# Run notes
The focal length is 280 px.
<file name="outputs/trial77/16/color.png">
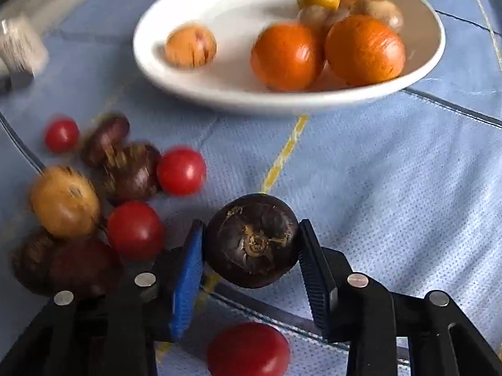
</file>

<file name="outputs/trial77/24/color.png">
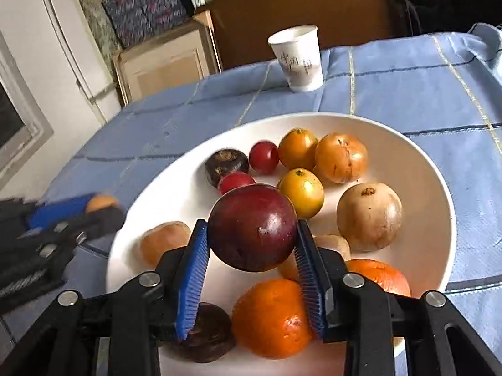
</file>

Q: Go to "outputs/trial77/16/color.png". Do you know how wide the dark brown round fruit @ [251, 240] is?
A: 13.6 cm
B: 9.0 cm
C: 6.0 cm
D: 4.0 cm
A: D
